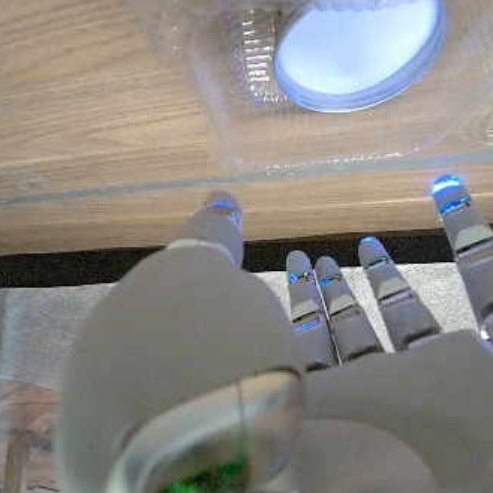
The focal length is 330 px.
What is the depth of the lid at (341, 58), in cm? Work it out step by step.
Real span ≈ 9.6 cm
Edge pixels: (274, 67), (442, 45)
Apparent span = √((442 - 274)² + (67 - 45)²) = 169 px
Distance from the camera = focal length · real span / apparent span = 330 · 9.6 / 169 = 18.7 cm
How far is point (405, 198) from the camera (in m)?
0.406
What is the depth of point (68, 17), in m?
0.173
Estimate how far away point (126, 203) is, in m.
0.425
